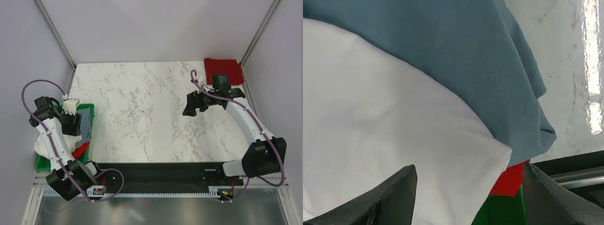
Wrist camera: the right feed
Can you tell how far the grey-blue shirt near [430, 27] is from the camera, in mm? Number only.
186
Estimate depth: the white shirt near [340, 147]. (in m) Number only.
0.211
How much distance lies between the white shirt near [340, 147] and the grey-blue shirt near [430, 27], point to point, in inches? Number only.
4.1
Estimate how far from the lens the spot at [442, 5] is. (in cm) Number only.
18.0
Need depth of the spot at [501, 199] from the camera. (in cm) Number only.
33.0
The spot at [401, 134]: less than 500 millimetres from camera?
yes
